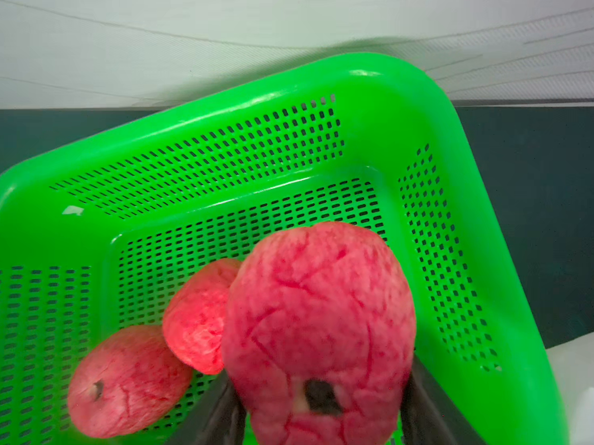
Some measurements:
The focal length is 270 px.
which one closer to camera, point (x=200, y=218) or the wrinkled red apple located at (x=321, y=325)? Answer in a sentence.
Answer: It looks like the wrinkled red apple located at (x=321, y=325) is nearer.
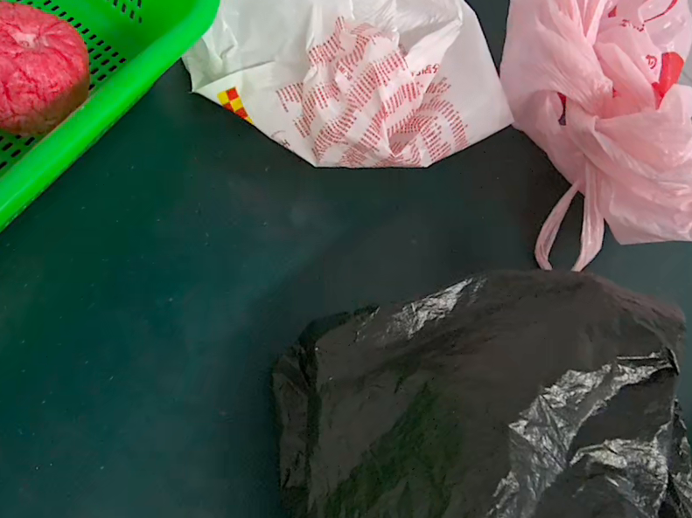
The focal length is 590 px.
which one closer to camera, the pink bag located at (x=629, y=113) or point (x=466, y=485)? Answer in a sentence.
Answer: It looks like point (x=466, y=485) is nearer.
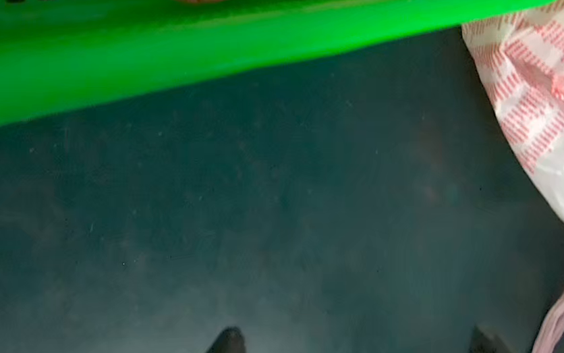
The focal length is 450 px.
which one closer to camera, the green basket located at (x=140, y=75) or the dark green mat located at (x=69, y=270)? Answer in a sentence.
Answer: It looks like the green basket is nearer.
